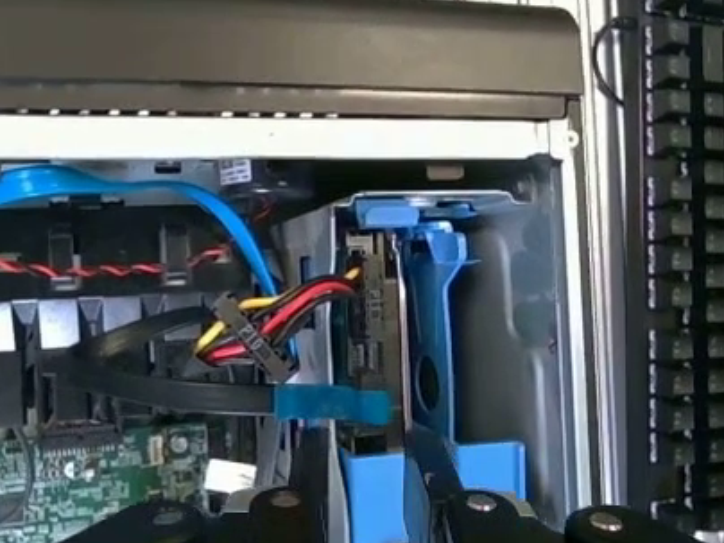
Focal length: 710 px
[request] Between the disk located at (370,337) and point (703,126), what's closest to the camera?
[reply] I'd say the disk located at (370,337).
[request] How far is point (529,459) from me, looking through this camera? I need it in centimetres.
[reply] I'd say 23.7 cm.
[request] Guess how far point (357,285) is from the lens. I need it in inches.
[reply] It's 7.8 in away.
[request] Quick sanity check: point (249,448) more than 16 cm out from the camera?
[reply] Yes.
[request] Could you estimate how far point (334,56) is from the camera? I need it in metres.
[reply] Around 0.188 m.
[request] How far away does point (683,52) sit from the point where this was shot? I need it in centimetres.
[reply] It's roughly 40.9 cm from the lens.
